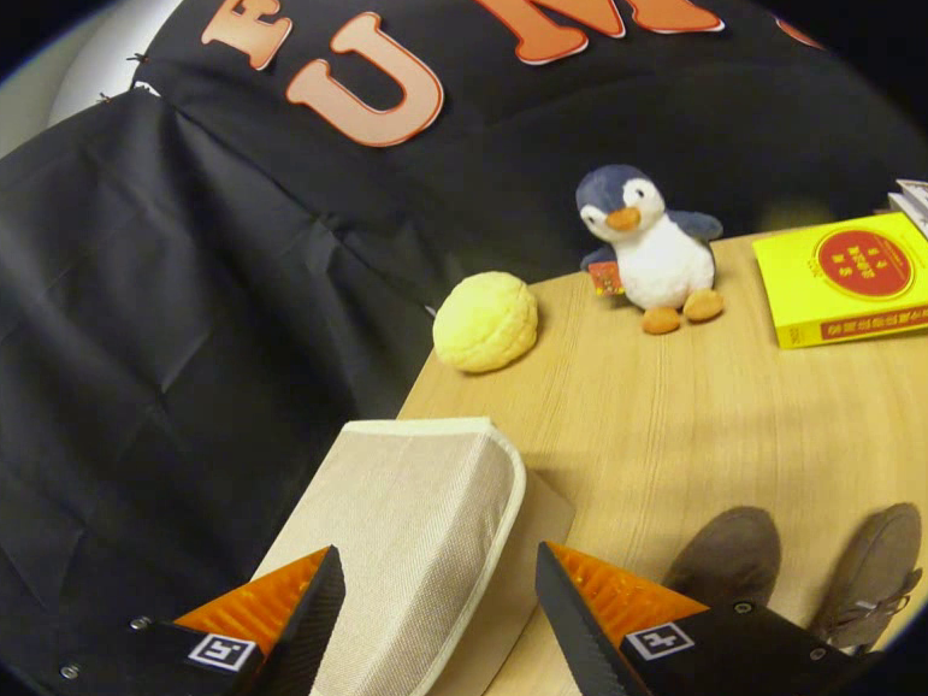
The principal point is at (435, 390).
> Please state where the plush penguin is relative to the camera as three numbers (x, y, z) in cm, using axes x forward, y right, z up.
[38.6, 25.2, 18.1]
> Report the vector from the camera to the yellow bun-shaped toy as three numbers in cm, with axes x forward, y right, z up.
[52.9, 6.7, 10.9]
